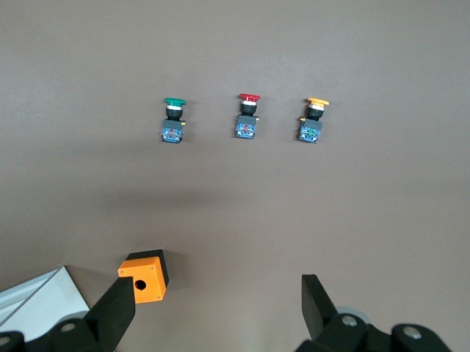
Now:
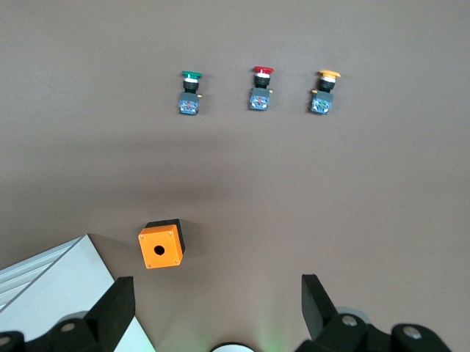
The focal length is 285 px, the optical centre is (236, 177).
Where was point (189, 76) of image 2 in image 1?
[172, 104]
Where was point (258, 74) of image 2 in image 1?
[244, 102]
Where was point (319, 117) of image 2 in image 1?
[308, 145]
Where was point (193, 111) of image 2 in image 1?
[176, 139]
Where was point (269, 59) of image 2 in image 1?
[256, 85]
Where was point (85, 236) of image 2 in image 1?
[62, 268]
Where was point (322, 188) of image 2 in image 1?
[311, 217]
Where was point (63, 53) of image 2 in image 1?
[39, 78]
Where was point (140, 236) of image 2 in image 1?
[120, 270]
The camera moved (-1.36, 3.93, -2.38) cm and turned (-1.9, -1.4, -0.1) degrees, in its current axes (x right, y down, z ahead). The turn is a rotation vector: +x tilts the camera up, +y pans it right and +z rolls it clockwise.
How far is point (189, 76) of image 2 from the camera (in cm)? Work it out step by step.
Same point in image 1: (172, 104)
Lens distortion: small
Without the rotation = (172, 104) rotated by (1.9, 1.4, 0.1) degrees = (179, 94)
Parallax in y = 94 - 76 = 18 px
Pixels from centre = 94 - 177 = -83 px
Depth = (focal length * move down - pixels from centre * move ahead) / parallax = (285 * 3.93 - (-83) * (-2.38)) / 18 = (1120.05 - 197.54) / 18 = 922.51 / 18 = 51.3 cm
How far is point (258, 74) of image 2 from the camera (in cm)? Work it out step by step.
Same point in image 1: (244, 102)
Lens distortion: small
Without the rotation = (244, 102) rotated by (1.9, 1.4, 0.1) degrees = (251, 92)
Parallax in y = 92 - 74 = 18 px
Pixels from centre = 92 - 177 = -85 px
Depth = (focal length * move down - pixels from centre * move ahead) / parallax = (285 * 3.93 - (-85) * (-2.38)) / 18 = (1120.05 - 202.3) / 18 = 917.75 / 18 = 51.0 cm
